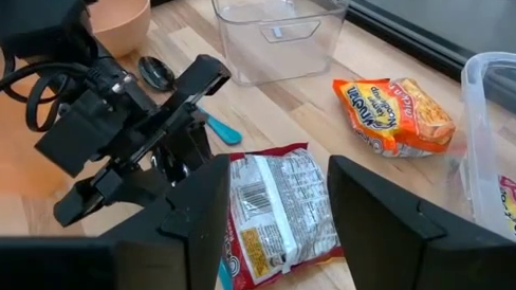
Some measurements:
Input: A speaker who always confuses left and right asks for 'the left one' of the orange ramen packet at [401, 122] and the Maruchan ramen packet at [281, 233] in this picture. Which do they actually want, the Maruchan ramen packet at [281, 233] or the orange ramen packet at [401, 122]?
(1) the orange ramen packet (2) the Maruchan ramen packet
Output: (1)
Input: To stop the orange ramen packet at [401, 122] from being pushed sideways into the Maruchan ramen packet at [281, 233], which side of the orange ramen packet at [401, 122] should a stopper go on, right or left, as the camera sees it?
(1) right (2) left
Output: (2)
